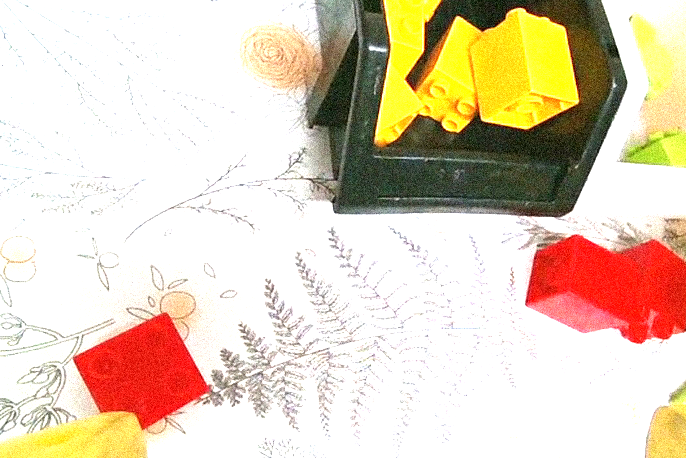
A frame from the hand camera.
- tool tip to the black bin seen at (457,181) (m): 0.141
